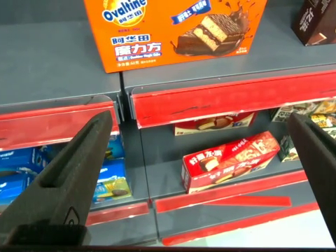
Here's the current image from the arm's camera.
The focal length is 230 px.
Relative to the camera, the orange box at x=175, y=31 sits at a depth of twenty-three centimetres.
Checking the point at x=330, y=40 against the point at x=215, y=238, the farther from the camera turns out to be the point at x=215, y=238.
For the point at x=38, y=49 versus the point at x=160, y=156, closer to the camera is the point at x=38, y=49.
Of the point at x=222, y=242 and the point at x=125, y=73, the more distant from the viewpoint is the point at x=222, y=242.
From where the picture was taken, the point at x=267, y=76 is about twenty-seven centimetres away.
